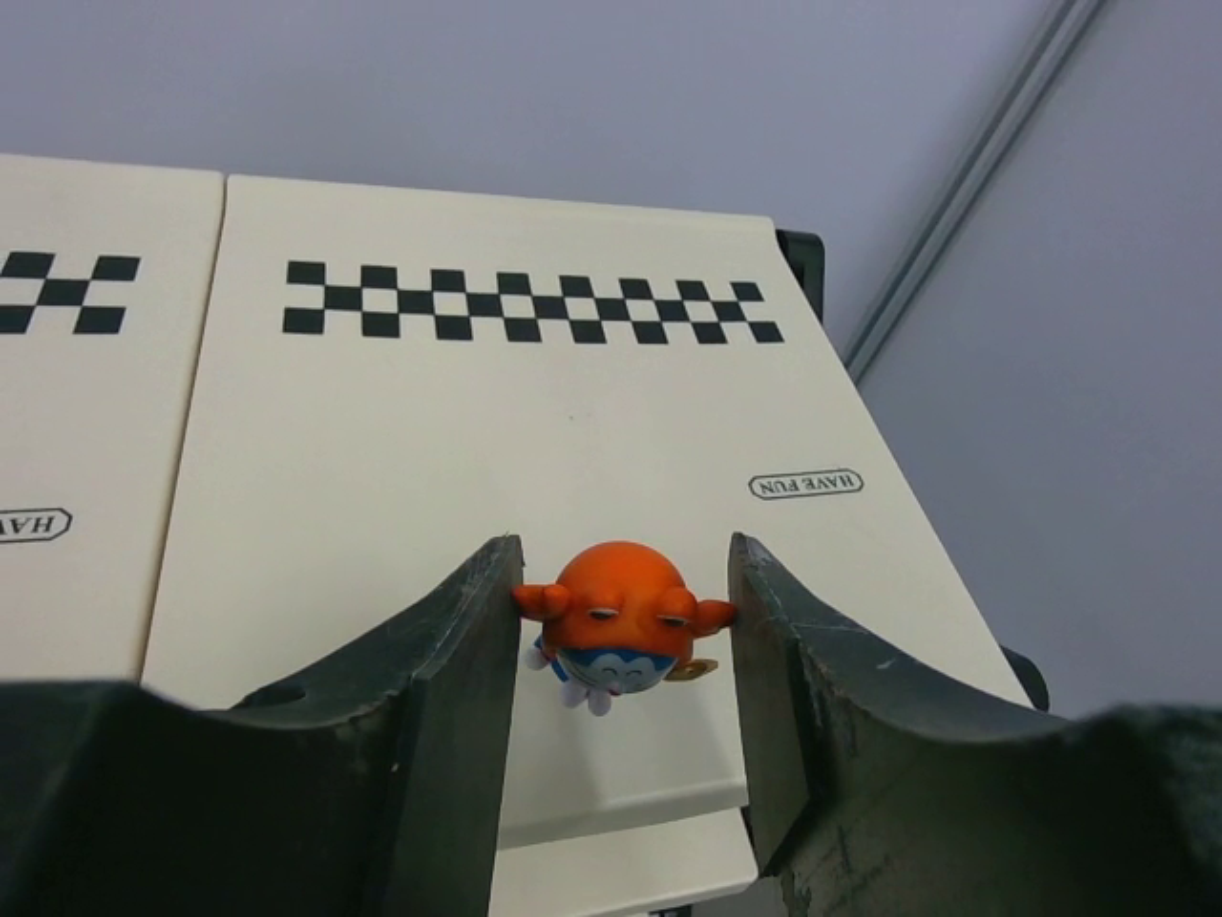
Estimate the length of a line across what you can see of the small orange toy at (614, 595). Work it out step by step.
Physical size ≈ 2.7 cm
Opposite edges: (595, 547), (650, 686)
Size in the image = sqrt((650 - 595)^2 + (686 - 547)^2) = 149 px
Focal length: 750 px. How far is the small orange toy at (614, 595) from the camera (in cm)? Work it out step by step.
Distance from the camera = focal length * physical size / size in the image = 750 * 2.7 / 149 = 13.6 cm
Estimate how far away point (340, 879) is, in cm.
6.2
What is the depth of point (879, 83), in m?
0.59
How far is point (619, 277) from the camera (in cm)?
30.0
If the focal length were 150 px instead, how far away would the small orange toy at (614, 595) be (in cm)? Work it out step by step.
Distance from the camera = focal length * physical size / size in the image = 150 * 2.7 / 149 = 2.7 cm
